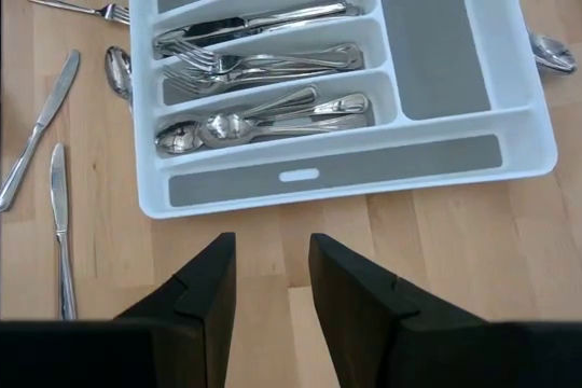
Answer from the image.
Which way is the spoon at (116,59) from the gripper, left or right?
left
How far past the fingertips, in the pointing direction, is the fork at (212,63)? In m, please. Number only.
0.324
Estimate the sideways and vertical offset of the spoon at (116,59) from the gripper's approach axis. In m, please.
0.158 left and 0.059 up
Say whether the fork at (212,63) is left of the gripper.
Yes
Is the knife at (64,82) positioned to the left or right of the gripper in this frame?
left
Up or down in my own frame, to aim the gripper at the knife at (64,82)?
up
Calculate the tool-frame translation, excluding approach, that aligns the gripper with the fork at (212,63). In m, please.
0.044 left and 0.055 up
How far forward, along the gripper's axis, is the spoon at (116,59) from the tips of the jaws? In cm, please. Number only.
34.2
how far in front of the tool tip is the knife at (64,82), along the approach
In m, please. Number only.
0.358
